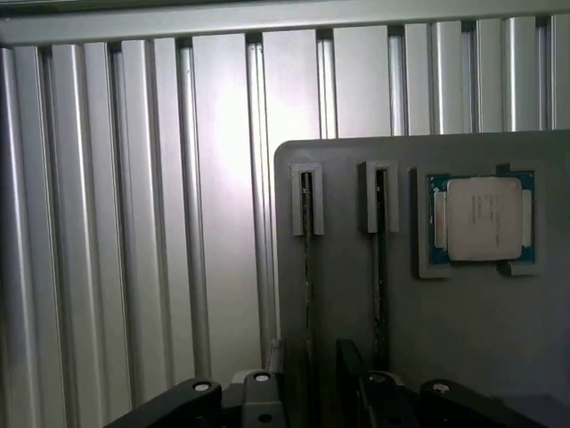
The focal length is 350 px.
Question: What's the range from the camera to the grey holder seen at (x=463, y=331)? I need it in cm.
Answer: 19.1 cm

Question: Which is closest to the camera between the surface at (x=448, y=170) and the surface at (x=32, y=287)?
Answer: the surface at (x=448, y=170)

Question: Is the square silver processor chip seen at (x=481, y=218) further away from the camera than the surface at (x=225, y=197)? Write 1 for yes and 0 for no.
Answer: 0

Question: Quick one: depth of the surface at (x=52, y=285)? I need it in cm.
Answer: 20.6 cm

